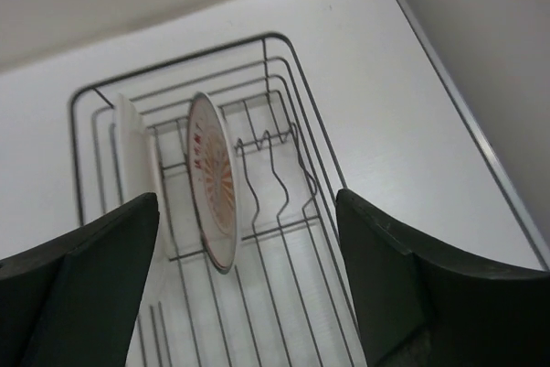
> What is the remaining forward travel for the fingers to reach the rack at pixel (280, 311)?
A: 17.5 centimeters
B: 1.8 centimeters
C: 3.9 centimeters
D: 8.2 centimeters
C
> Based on this wrist cam shot, is the rack at pixel (280, 311) left of where the TCP is now?
A: No
B: Yes
A
